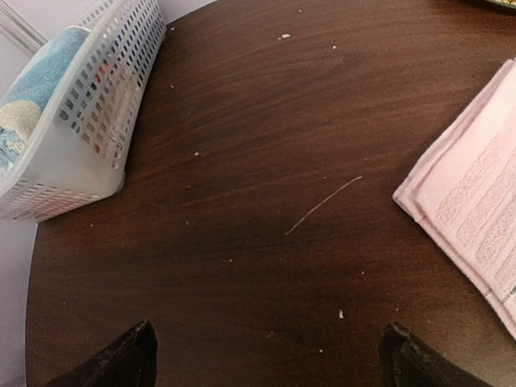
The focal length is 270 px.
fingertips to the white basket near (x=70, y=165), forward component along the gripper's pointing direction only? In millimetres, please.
91 mm forward.
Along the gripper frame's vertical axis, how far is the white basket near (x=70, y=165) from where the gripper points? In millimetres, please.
Go 45 mm up.
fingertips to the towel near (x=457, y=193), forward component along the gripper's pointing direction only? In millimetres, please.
52 mm forward.
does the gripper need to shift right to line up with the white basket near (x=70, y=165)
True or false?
false
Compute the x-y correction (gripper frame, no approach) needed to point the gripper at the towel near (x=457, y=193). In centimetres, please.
Shift 10.3 cm right and 4.0 cm up.
